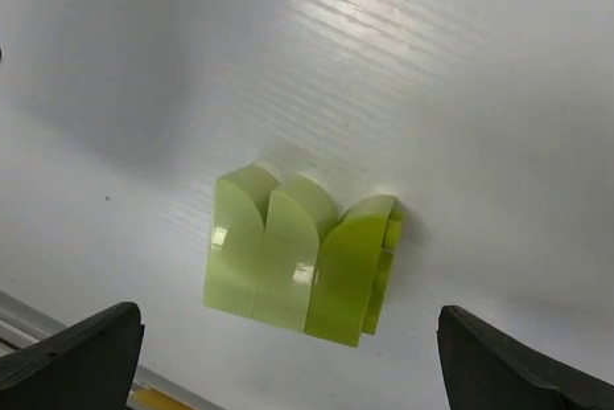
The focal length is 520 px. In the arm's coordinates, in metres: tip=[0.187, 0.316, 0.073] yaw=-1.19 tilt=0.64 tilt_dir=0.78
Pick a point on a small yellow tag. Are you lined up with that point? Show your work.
Small yellow tag: at (170, 409)
Where the gripper would land if lowered straight down: (312, 286)
Offset right in the picture: about -0.081 m
Offset up in the picture: about -0.085 m
Picture right, in the arm's axes = (cos(yaw), sin(yaw)) = (cos(-1.19), sin(-1.19)) = (0.372, -0.928)
Picture up, in the arm's axes = (-sin(yaw), cos(yaw)) = (0.928, 0.372)
Move = offset right * picture right + offset up * picture up = -0.081 * (0.372, -0.928) + (-0.085) * (0.928, 0.372) = (-0.109, 0.044) m
Target = tip + move = (0.187, 0.316) + (-0.109, 0.044) = (0.078, 0.360) m
Length of the move = sqrt((-0.109)^2 + 0.044^2) = 0.118 m
Lined up (within 0.02 m)? 0.118 >= 0.02, so no
